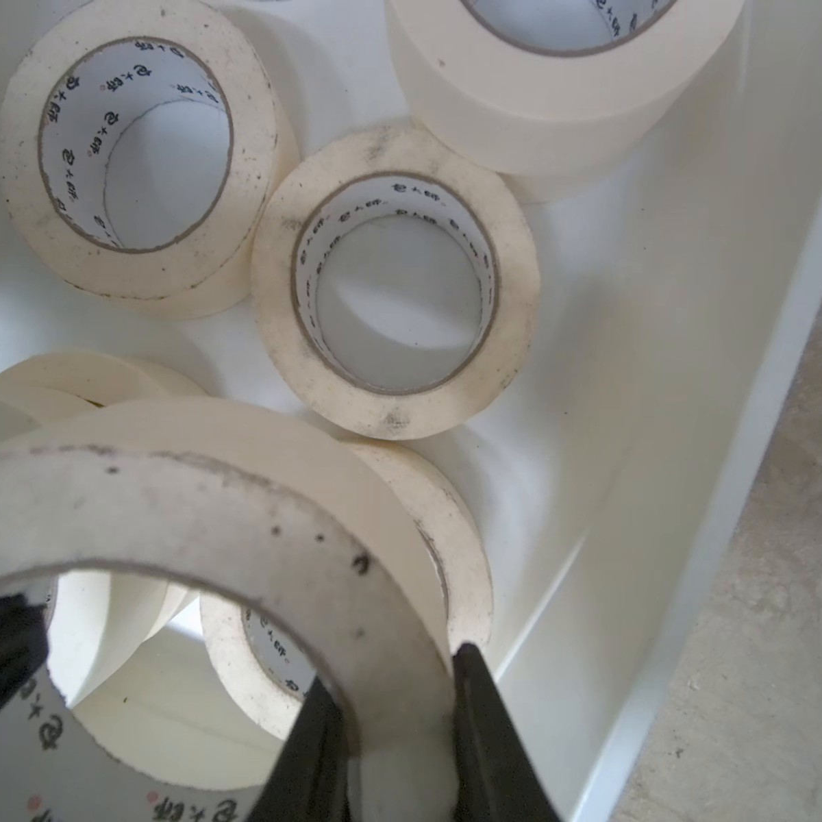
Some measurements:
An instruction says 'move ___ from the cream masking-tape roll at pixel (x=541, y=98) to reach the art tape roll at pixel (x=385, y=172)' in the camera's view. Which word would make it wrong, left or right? Right
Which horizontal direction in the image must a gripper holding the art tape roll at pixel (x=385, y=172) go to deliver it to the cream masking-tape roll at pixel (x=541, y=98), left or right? Right
